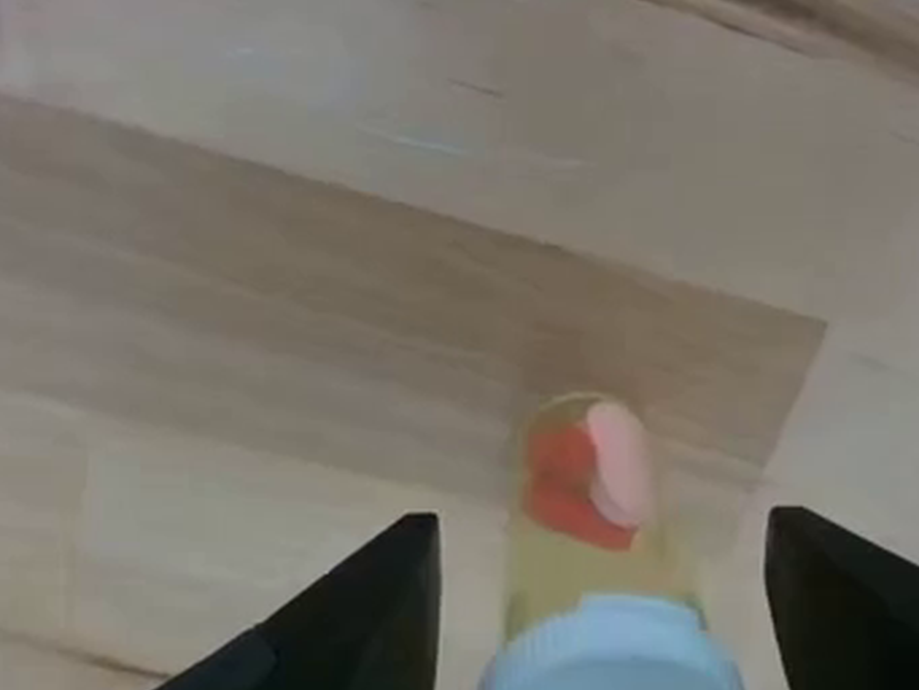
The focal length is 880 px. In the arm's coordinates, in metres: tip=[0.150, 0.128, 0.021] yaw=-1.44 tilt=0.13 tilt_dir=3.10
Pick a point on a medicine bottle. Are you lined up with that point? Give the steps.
Medicine bottle: at (599, 634)
Going straight down, the gripper lands at: (626, 554)
Gap right in the picture ≈ -0.004 m
Gap up in the picture ≈ 0.013 m, ignoring height (the point only appears below the landing spot because of the viewpoint)
Picture right, in the arm's axes = (cos(yaw), sin(yaw)) = (cos(-1.44), sin(-1.44)) = (0.130, -0.991)
Picture up, in the arm's axes = (-sin(yaw), cos(yaw)) = (0.991, 0.130)
Move = gap right × picture right + gap up × picture up = -0.004 × (0.130, -0.991) + 0.013 × (0.991, 0.130) = (0.012, 0.006) m
New position = tip + move = (0.150, 0.128) + (0.012, 0.006) = (0.162, 0.134) m
Distance to move = √(0.012² + 0.006²) = 0.013 m
Lined up (within 0.02 m)? 0.013 < 0.02, so yes
